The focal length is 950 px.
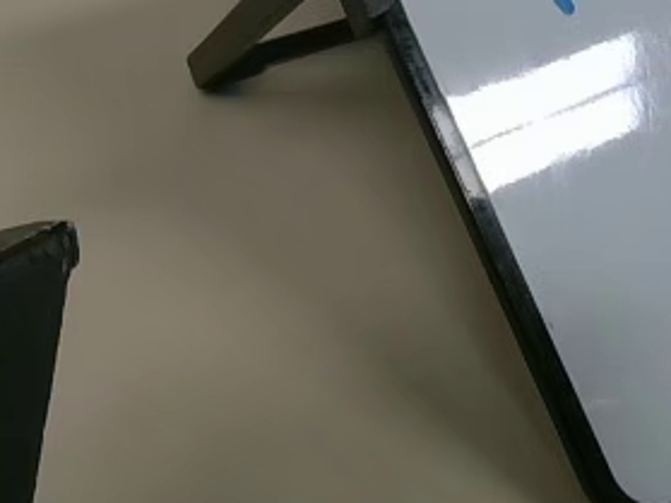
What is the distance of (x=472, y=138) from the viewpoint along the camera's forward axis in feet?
0.60

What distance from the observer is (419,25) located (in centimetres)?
18.3

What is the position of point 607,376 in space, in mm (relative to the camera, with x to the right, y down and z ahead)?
(50, 23, 178)

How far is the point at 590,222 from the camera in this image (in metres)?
0.18

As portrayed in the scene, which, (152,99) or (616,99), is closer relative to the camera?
(616,99)

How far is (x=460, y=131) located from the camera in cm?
18.1

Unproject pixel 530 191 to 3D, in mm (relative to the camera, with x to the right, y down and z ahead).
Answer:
(37, -12, 182)

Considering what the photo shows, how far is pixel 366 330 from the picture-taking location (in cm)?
21.8

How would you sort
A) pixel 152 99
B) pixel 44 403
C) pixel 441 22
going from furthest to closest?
pixel 152 99, pixel 441 22, pixel 44 403

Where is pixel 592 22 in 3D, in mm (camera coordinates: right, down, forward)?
(53, -47, 194)

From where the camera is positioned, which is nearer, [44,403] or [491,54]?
[44,403]

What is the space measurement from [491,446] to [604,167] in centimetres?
6.3

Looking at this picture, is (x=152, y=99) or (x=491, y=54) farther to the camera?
(x=152, y=99)

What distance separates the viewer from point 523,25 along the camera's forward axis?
190mm

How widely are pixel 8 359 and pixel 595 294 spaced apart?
126mm

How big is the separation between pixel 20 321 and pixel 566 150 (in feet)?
0.42

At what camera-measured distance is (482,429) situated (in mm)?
205

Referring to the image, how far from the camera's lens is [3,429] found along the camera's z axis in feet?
0.26

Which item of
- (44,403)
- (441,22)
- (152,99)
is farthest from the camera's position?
(152,99)

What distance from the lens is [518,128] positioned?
0.18m

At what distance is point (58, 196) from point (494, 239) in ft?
0.41

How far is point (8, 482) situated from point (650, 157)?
14.8 centimetres

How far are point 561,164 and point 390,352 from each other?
0.06m
